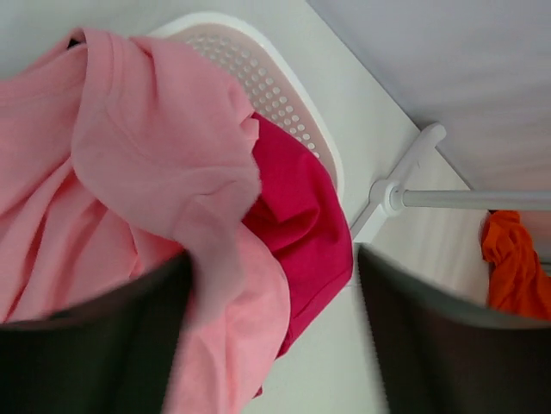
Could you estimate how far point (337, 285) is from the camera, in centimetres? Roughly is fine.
Point (337, 285) sits about 31 centimetres away.
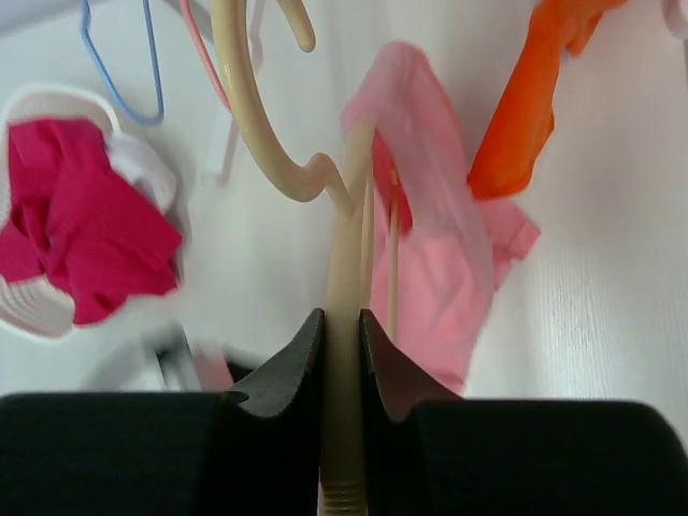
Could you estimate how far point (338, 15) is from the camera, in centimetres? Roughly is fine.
Point (338, 15) sits about 54 centimetres away.
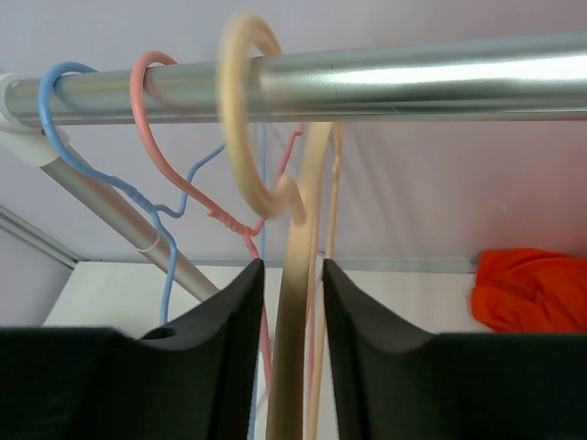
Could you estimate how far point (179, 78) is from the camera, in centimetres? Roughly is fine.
Point (179, 78) sits about 12 centimetres away.
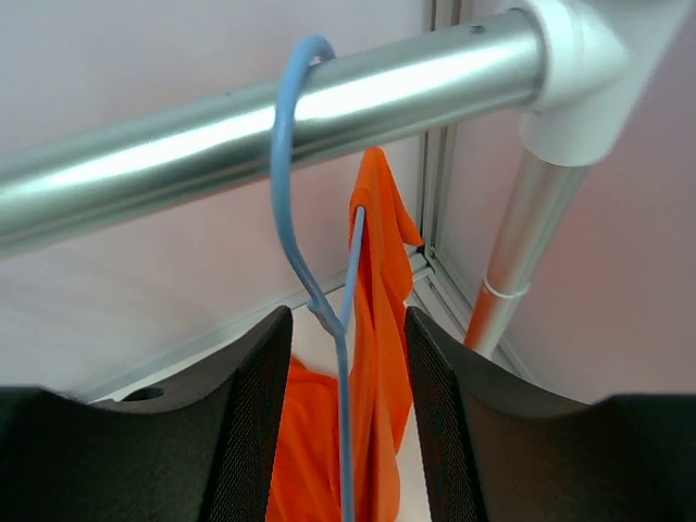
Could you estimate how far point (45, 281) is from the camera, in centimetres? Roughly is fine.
Point (45, 281) sits about 42 centimetres away.
